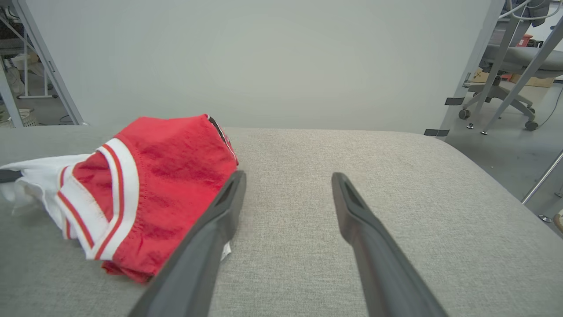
Input: Measure how far the office chair at 506,61 and the garment at 167,176 are from each other. Answer in a sentence.
Output: The distance from the office chair at 506,61 to the garment at 167,176 is 185.7 cm.
Input: Where along the depth axis is the garment at 167,176, counting from the camera? Answer in a sentence.
Output: The distance between the lens and the garment at 167,176 is 18.9 cm.
Input: Find the depth of the office chair at 506,61. Answer in a sentence.
Output: The office chair at 506,61 has a depth from the camera of 120.9 cm.
Input: Quick one: depth of the surface at 97,83? Answer in a sentence.
Output: The distance from the camera to the surface at 97,83 is 65.3 cm.
